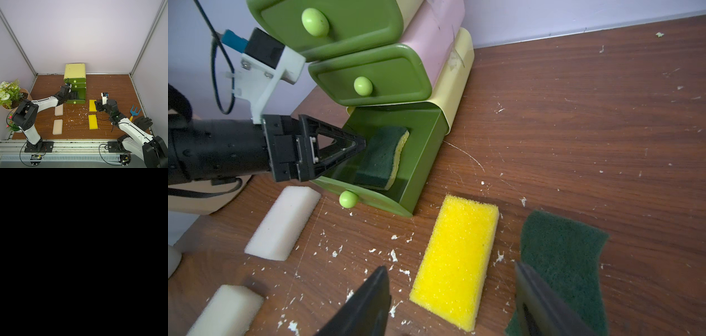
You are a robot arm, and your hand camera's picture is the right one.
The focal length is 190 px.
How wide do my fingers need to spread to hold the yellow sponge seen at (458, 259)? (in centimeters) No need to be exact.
Looks like 7cm.
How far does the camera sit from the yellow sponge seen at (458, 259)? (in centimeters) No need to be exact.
Around 21cm.
